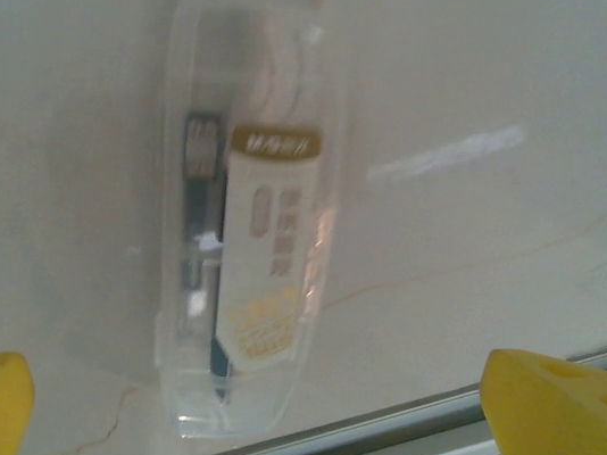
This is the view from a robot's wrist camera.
Q: in gripper-cam coordinates, is the metal rail at (396, 441) an up move or a down move? Reply in plain English.
A: Aiming the end effector at the metal rail at (396, 441) requires, in the camera image, a move down.
Q: Give me the side offset to the metal rail at (396, 441), measured from the fingertips. Use centimetres. Reply in plain English.
A: To be in line with the metal rail at (396, 441), the fingertips should slide 5.6 cm to the right.
Q: From this vantage point, how far off is the metal rail at (396, 441), in centimetres? Reply in plain English.
A: The depth of the metal rail at (396, 441) is 17.5 cm.
